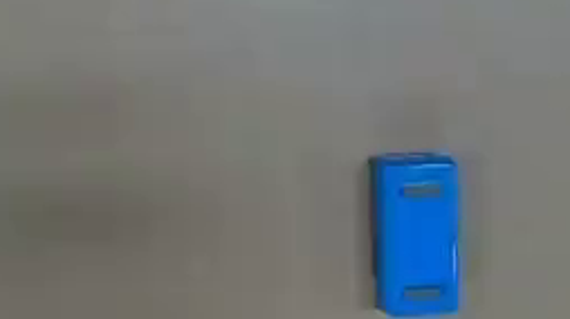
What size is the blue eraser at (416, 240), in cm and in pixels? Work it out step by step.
Physical size ≈ 11.3 cm
Edges: (416, 153), (416, 315)
Size in pixels = 315 - 153 = 162 px
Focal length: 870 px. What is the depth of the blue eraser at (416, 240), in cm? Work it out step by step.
Distance = focal length · physical size / size in pixels = 870 · 11.3 / 162 = 60.7 cm
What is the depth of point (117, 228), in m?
0.623
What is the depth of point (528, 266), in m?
0.628
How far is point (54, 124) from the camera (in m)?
0.617
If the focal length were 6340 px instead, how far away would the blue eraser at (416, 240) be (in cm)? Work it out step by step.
Distance = focal length · physical size / size in pixels = 6340 · 11.3 / 162 = 442.2 cm
